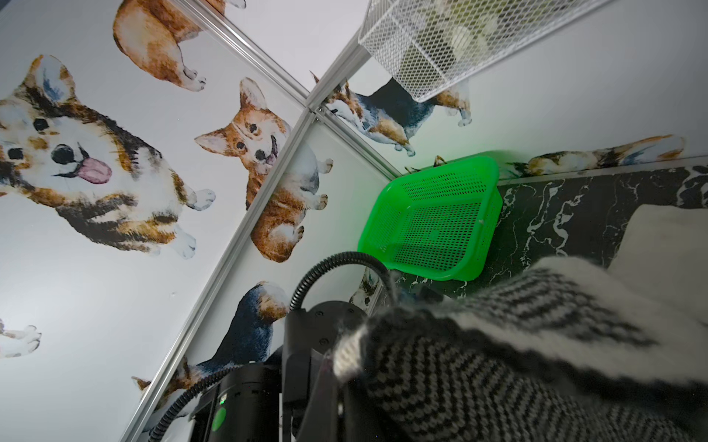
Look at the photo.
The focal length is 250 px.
Can you tell how far the spot at pixel (124, 300) is from the camera?
a. 528 millimeters
b. 1140 millimeters
Answer:
a.
Can you tell how far the spot at pixel (343, 127) is from the camera?
a. 291 millimeters
b. 185 millimeters
c. 460 millimeters
d. 726 millimeters
Answer:
d.
Can you tell how far the spot at pixel (439, 146) is from the camera?
a. 2390 millimeters
b. 610 millimeters
c. 1207 millimeters
d. 308 millimeters
Answer:
b.
Can you tell how far the spot at pixel (97, 190) is from the camera?
a. 238 millimeters
b. 506 millimeters
Answer:
b.
Can you tell how far the spot at pixel (424, 253) is from the camera?
a. 445 millimeters
b. 655 millimeters
c. 302 millimeters
Answer:
b.
Can you tell how far the spot at pixel (330, 115) is from the camera?
a. 1126 millimeters
b. 708 millimeters
c. 446 millimeters
Answer:
b.
